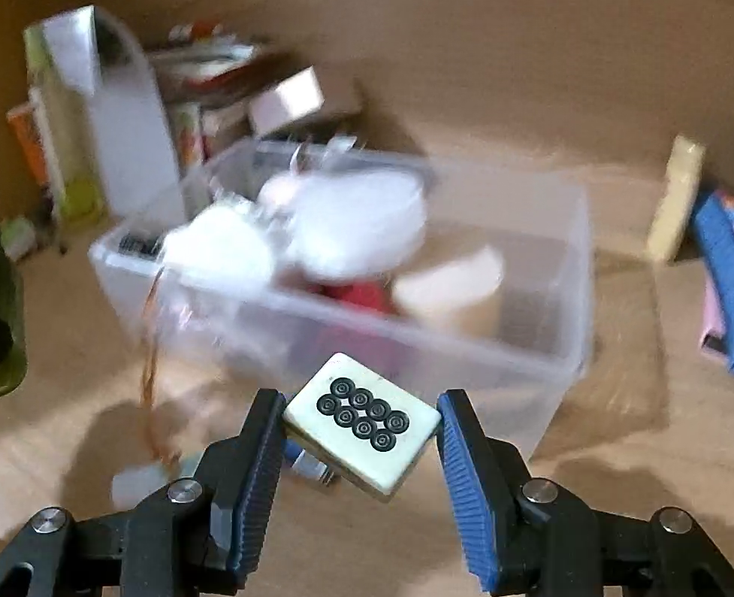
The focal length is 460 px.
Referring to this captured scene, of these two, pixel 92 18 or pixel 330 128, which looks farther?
pixel 330 128

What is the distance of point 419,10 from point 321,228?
0.811 ft

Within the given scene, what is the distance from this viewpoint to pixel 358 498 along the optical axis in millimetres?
198

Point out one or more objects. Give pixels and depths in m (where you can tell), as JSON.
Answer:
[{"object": "pale tube", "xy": [137, 486], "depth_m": 0.187}, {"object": "clear plastic container", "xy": [546, 384]}, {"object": "cream mahjong tile", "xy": [362, 427], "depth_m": 0.109}, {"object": "orange cord", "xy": [152, 392]}]

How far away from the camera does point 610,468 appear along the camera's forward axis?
19.7cm

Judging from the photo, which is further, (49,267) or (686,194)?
(49,267)

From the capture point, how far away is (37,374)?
0.259 meters

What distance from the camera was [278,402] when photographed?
0.108 meters

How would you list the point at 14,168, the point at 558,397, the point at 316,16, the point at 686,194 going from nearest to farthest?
the point at 558,397 → the point at 686,194 → the point at 316,16 → the point at 14,168

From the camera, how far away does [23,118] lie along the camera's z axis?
0.378m

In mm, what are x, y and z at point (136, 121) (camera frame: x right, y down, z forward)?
(-200, -153, 348)

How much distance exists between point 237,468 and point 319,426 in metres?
0.030

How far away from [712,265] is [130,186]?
1.622ft

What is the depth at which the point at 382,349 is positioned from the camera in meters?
0.188

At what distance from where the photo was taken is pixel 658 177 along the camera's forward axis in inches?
12.93

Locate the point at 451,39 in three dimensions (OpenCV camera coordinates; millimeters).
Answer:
(71, -211, 335)

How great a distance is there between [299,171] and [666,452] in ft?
0.911

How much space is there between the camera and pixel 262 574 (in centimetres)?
16.9
